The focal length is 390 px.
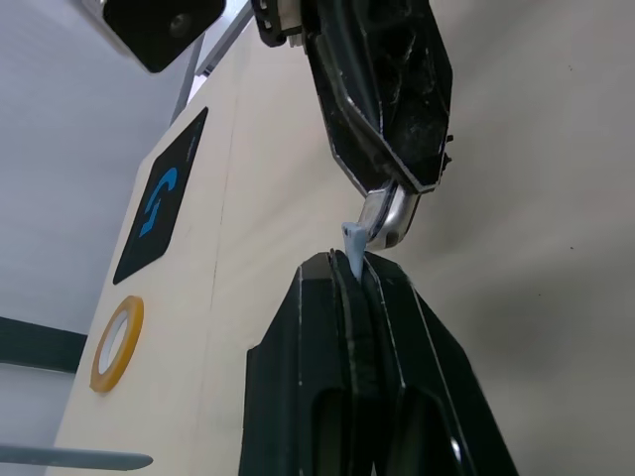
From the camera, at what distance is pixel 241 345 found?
27.3 centimetres

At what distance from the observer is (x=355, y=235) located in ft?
0.267

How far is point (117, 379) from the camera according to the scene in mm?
430

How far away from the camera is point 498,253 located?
0.499 feet

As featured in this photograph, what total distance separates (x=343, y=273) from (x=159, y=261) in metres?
0.452

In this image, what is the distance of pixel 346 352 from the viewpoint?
0.062 metres

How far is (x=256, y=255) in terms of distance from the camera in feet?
0.996

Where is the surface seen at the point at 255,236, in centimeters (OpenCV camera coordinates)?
(-5.0, -0.2, 31.6)

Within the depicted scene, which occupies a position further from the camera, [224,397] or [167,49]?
[224,397]

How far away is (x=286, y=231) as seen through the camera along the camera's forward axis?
0.926 feet

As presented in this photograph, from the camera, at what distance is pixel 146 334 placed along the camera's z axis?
42.3cm

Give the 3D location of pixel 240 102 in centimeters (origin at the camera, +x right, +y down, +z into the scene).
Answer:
(-9.6, -17.1, 48.9)

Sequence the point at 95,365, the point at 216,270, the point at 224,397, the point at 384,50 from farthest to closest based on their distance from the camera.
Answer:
the point at 95,365 → the point at 216,270 → the point at 224,397 → the point at 384,50

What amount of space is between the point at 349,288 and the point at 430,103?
44mm

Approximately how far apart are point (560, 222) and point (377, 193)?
0.276ft

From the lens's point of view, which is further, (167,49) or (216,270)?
(216,270)

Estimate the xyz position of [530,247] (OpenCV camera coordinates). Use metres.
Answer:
(0.079, 0.003, 0.144)

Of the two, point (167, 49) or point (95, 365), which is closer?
point (167, 49)

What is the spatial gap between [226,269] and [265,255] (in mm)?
58

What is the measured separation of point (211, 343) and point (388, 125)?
0.265 metres

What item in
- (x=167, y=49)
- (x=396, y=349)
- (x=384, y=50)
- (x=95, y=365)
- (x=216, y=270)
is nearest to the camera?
(x=396, y=349)

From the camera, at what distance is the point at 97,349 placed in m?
0.502
